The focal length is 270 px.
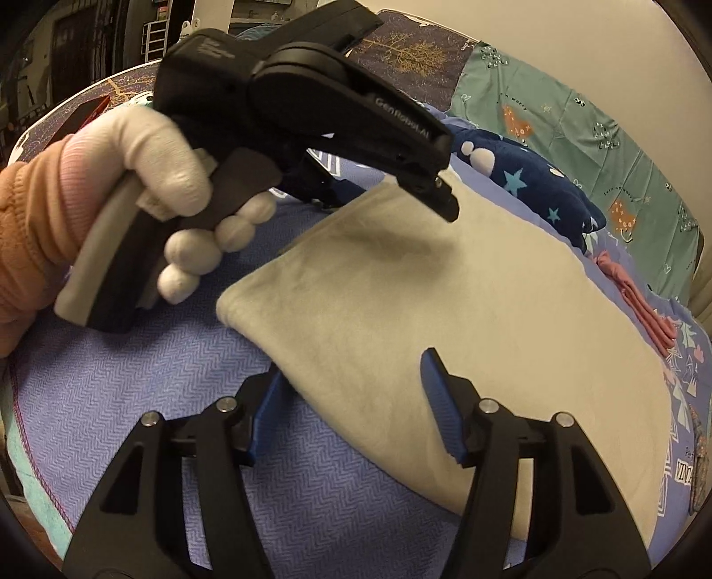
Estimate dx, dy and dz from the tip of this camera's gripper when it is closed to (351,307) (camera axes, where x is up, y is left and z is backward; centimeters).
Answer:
(2.4, 0.3, -0.5)

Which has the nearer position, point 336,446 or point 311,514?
point 311,514

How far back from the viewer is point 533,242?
0.795 feet

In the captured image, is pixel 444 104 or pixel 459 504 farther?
pixel 444 104

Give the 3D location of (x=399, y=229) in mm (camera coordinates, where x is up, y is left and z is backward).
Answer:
(35, -29, -177)

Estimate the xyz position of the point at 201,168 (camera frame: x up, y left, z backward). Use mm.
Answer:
(42, 57, -83)

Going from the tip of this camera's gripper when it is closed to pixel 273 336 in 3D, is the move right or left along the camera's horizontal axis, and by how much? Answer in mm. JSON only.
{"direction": "left", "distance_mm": 36}

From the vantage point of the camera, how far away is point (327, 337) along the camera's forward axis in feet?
0.393

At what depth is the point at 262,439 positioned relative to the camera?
2.80 inches

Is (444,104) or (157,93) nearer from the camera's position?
(157,93)

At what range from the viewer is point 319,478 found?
8.7 centimetres

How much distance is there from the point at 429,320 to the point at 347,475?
0.295 feet

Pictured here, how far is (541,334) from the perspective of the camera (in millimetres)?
162

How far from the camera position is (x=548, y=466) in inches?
2.01

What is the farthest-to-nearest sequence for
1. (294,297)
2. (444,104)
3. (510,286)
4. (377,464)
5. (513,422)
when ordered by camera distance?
(444,104)
(510,286)
(294,297)
(377,464)
(513,422)

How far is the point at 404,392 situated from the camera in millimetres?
114

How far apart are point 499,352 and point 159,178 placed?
0.189 m

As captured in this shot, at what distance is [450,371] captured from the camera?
128 millimetres

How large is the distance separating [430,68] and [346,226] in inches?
45.98

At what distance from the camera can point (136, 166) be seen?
71 mm

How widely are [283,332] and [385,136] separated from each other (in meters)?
0.091

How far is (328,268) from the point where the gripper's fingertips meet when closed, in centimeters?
4.8

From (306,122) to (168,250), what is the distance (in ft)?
0.246

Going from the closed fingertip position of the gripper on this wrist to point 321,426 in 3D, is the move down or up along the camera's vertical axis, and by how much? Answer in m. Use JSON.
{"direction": "down", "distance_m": 0.024}

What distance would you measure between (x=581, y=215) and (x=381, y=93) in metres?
0.411

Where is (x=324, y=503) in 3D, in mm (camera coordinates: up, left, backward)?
(-86, 12, -80)

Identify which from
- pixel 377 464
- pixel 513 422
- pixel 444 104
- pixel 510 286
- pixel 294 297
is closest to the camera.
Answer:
pixel 513 422
